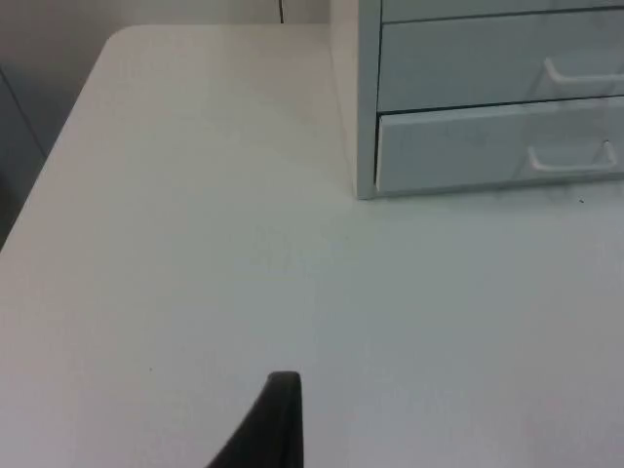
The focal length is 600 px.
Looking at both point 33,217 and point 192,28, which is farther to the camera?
point 192,28

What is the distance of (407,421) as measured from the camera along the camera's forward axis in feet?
1.333

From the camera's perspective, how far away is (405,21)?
416 millimetres

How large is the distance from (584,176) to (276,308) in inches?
11.98

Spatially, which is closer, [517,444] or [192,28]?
[517,444]

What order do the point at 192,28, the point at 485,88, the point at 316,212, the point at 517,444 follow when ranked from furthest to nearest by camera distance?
1. the point at 192,28
2. the point at 316,212
3. the point at 485,88
4. the point at 517,444

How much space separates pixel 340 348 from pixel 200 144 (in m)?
0.274

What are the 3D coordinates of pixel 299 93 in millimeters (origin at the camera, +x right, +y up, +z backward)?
(-17, 166, -654)

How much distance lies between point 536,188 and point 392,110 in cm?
16.7

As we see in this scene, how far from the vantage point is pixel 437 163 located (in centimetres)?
51.0

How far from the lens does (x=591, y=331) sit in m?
0.447

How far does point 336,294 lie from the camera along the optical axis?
1.562 ft

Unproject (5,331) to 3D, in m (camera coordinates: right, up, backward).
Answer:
(-0.239, -0.067, -0.464)

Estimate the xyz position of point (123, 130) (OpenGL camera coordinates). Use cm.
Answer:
(-19.9, 11.9, -62.3)

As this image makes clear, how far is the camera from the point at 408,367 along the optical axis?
0.433m

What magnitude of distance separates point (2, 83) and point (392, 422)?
738 mm

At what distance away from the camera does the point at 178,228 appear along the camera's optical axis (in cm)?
52.9

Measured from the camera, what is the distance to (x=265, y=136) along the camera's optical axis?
1.997ft

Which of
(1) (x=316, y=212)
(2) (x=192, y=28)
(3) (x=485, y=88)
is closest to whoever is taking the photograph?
(3) (x=485, y=88)

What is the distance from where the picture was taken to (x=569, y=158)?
515 mm

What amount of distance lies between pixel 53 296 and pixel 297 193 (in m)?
0.225

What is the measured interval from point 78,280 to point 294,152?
9.15 inches

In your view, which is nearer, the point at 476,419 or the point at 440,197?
the point at 476,419
